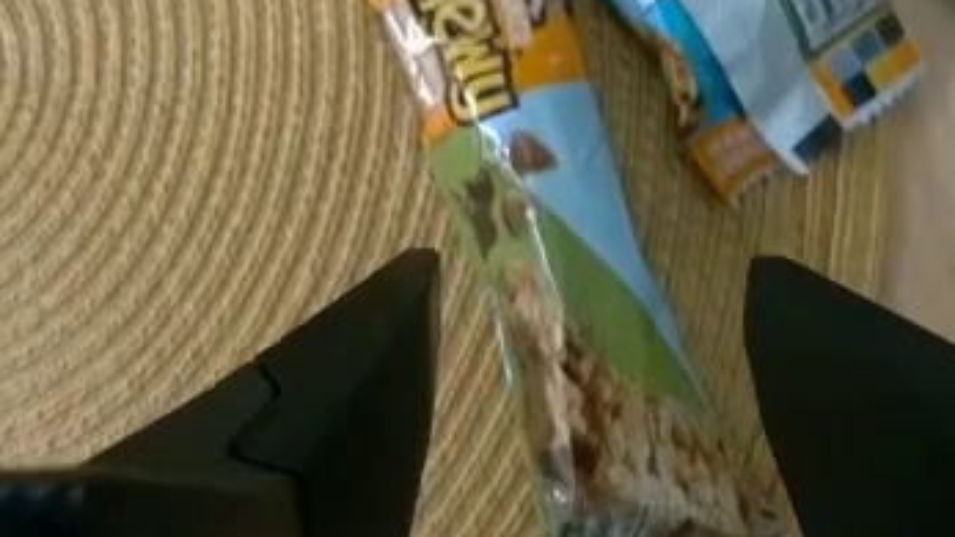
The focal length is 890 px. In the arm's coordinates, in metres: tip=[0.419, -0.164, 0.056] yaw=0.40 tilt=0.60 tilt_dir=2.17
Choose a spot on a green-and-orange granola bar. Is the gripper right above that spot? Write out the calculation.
Green-and-orange granola bar: pixel (565, 282)
Spot straight below the gripper: (623, 315)
Gap right in the picture ≈ -0.009 m
Gap up in the picture ≈ 0.005 m
Picture right, in the arm's axes = (cos(yaw), sin(yaw)) = (cos(0.40), sin(0.40)) = (0.921, 0.389)
Picture up, in the arm's axes = (-sin(yaw), cos(yaw)) = (-0.389, 0.921)
Move = gap right × picture right + gap up × picture up = -0.009 × (0.921, 0.389) + 0.005 × (-0.389, 0.921) = (-0.010, 0.001) m
Target = tip + move = (0.419, -0.164) + (-0.010, 0.001) = (0.409, -0.163) m
Distance to move = √((-0.010)² + 0.001²) = 0.010 m
Lined up (within 0.02 m)? 0.010 < 0.02, so yes
